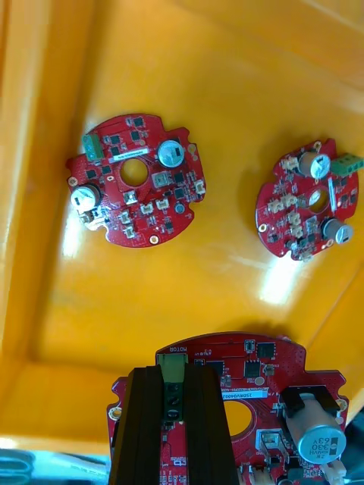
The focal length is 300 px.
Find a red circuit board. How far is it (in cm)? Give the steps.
Pixel: (140, 137)
Opposite edges: (111, 119), (166, 241)
Size in the image = √((166 − 111)² + (241 − 119)²) = 134 px
True size ≈ 9.0 cm
Distance from the camera = focal length × true size ÷ size in the image = 300 × 9.0 ÷ 134 = 20.1 cm
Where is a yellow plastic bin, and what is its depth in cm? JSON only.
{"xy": [70, 312], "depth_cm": 25.5}
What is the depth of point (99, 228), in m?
0.22
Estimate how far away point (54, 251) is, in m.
0.23
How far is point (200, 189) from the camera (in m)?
0.20
